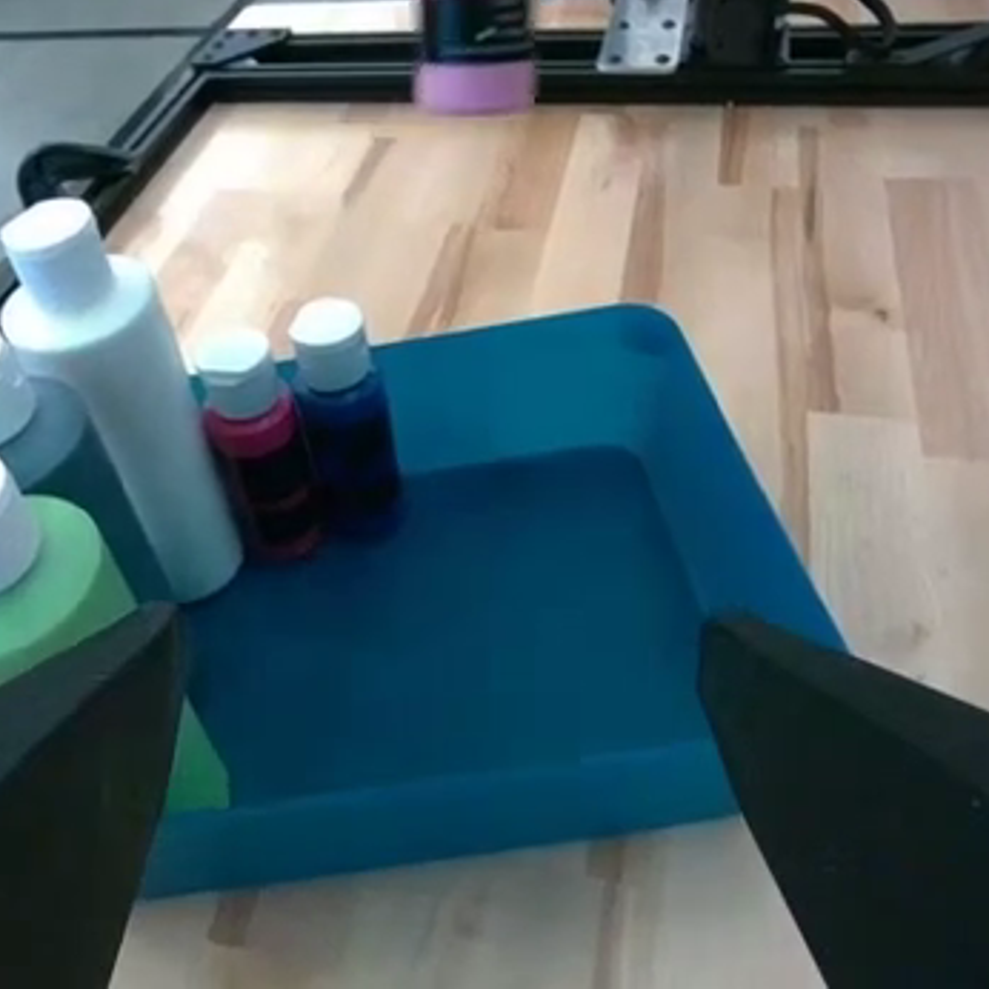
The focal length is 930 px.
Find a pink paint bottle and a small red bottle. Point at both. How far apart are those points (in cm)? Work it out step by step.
Pink paint bottle: pixel (481, 55), depth ≈ 25.6 cm
Small red bottle: pixel (252, 415), depth ≈ 32.6 cm
Difference in the image plane ≈ 11.9 cm
Depth difference = 32.6 − 25.6 = 7.0 cm
Total distance = √(difference in the image plane² + depth difference²) = √(11.9² + 7.0²) = 13.8 cm
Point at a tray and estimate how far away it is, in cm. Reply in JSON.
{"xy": [444, 687], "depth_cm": 33.4}
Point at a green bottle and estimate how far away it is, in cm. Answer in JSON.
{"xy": [12, 587], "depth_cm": 20.7}
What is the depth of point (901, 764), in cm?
7.3
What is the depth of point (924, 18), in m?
0.608
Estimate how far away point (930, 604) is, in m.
0.329
